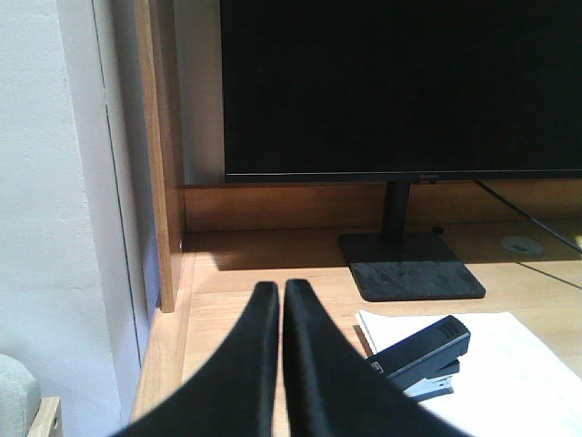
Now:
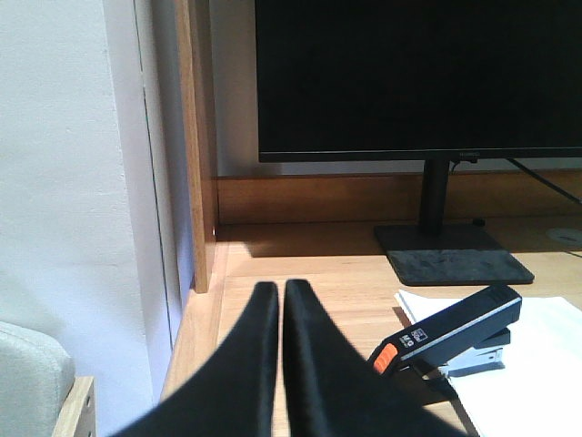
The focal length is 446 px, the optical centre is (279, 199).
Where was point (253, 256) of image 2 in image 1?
[220, 269]
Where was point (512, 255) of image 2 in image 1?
[467, 267]
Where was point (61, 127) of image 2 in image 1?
[19, 155]
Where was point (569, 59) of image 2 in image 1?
[527, 85]
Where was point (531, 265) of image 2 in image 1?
[484, 278]
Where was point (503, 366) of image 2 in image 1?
[452, 391]
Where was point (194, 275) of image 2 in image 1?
[160, 295]
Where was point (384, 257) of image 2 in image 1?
[347, 269]
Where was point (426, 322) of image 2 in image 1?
[382, 355]
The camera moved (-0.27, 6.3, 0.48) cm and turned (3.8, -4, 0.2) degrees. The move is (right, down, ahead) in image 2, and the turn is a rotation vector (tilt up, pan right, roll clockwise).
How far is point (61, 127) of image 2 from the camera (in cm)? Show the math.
Match in image 1: (19, 155)
Lens distortion: small
Without the rotation = (19, 155) rotated by (-3.8, 4, -0.2) degrees = (60, 187)
Parallax in y = 187 - 127 = 60 px
Pixels from centre = 187 - 199 = -12 px
Depth = (focal length · move down - pixels from centre · move ahead) / parallax = (446 · 6.3 - (-12) · 0.48) / 60 = (2809.8 - (-5.76)) / 60 = 2815.56 / 60 = 46.9 cm
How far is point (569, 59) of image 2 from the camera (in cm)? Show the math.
Match in image 1: (527, 85)
Lens distortion: small
Without the rotation = (527, 85) rotated by (-3.8, 4, -0.2) degrees = (565, 111)
Parallax in y = 111 - 59 = 52 px
Pixels from centre = 111 - 199 = -88 px
Depth = (focal length · move down - pixels from centre · move ahead) / parallax = (446 · 6.3 - (-88) · 0.48) / 52 = (2809.8 - (-42.24)) / 52 = 2852.04 / 52 = 54.8 cm
